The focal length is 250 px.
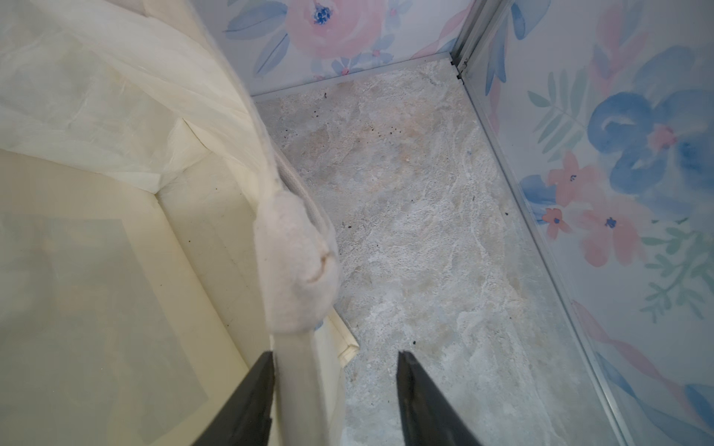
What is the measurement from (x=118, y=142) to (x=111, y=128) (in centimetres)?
1.8

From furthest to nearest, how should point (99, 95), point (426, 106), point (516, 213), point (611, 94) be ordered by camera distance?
point (426, 106) > point (516, 213) > point (611, 94) > point (99, 95)

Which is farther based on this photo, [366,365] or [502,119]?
[502,119]

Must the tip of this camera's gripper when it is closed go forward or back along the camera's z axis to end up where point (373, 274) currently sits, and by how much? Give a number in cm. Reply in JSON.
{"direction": "forward", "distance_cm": 25.0}

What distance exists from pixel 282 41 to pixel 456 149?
0.999 ft

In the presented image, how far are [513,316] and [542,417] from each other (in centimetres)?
10.9

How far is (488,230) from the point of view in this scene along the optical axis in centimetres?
36.2

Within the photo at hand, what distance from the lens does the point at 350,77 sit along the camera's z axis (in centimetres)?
42.7

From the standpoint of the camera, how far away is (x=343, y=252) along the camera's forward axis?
0.352 metres

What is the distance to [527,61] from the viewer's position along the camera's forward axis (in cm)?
36.1

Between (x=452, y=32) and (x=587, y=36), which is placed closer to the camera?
(x=587, y=36)

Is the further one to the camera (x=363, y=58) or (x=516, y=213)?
(x=363, y=58)

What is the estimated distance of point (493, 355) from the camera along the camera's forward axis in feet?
1.054

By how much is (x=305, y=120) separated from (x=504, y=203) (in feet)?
1.080

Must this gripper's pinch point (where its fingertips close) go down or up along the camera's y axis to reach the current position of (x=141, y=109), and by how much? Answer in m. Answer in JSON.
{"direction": "up", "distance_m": 0.142}

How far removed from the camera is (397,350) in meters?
0.321

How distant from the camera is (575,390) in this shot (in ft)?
1.022

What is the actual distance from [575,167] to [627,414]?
1.054 feet

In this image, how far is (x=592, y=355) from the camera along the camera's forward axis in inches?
14.52

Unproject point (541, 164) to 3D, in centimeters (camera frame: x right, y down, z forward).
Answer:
(30.5, -8.4, 37.9)

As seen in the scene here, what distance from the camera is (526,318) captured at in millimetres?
333

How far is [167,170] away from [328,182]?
203 millimetres

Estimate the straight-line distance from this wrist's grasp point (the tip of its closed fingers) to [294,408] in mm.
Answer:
22

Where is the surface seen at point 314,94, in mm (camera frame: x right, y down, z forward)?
(-44, -200, 416)

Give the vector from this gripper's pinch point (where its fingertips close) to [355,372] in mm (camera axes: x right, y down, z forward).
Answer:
(17, 125, 218)

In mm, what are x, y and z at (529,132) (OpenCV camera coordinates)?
(293, -132, 387)

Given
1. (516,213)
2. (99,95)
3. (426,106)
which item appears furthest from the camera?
(426,106)
